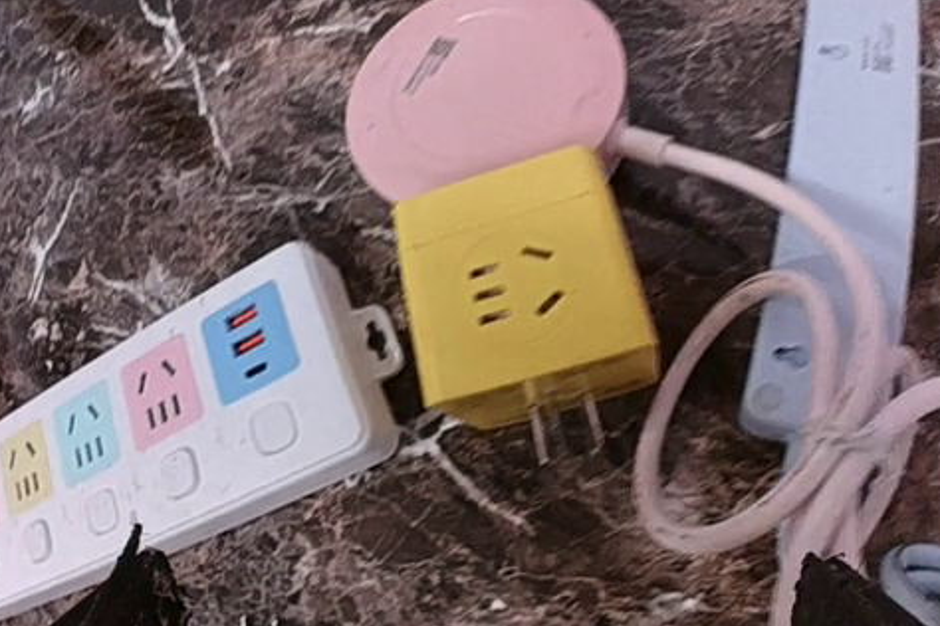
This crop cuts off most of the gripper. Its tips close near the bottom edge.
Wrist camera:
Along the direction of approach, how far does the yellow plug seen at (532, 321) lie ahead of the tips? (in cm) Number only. 8.2
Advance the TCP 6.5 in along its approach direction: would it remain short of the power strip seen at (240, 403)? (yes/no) No.
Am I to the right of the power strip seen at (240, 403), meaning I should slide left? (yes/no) Yes.
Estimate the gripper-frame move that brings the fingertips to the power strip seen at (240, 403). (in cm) left 8.8, down 4.4 and forward 10.6
